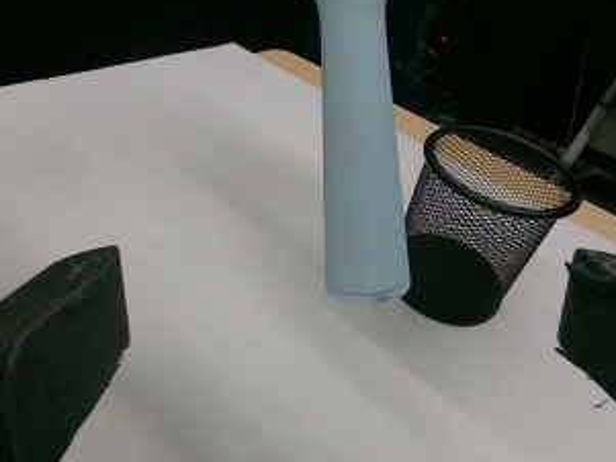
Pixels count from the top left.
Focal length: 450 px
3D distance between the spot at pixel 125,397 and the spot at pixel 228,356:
5.4 centimetres
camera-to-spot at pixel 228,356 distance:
24.2 centimetres
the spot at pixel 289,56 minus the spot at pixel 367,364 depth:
38.5 centimetres
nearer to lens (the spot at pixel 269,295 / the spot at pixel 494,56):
The spot at pixel 269,295
